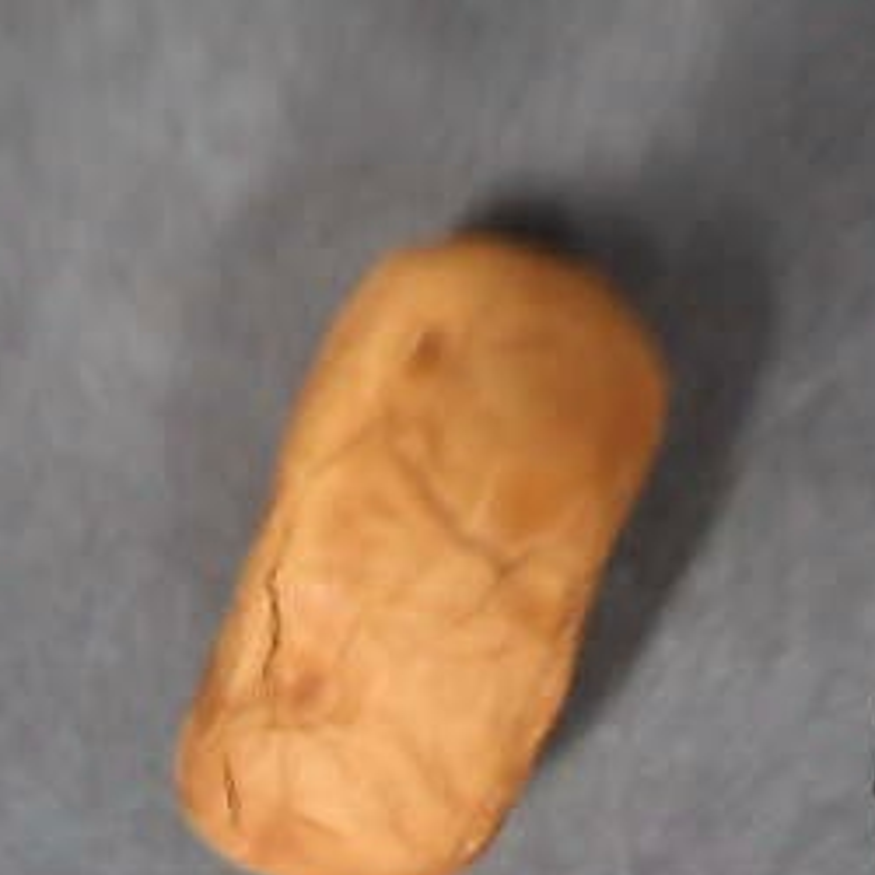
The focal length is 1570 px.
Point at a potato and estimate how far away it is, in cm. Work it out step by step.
Position in the image: (428, 561)
Opposite edges: (266, 513), (582, 628)
Size in pixels = √((582 − 266)² + (628 − 513)²) = 336 px
Real size ≈ 4.3 cm
Distance = focal length × real size ÷ size in pixels = 1570 × 4.3 ÷ 336 = 20.1 cm
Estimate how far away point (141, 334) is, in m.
0.254
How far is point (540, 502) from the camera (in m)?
0.195
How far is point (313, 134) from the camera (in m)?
0.246
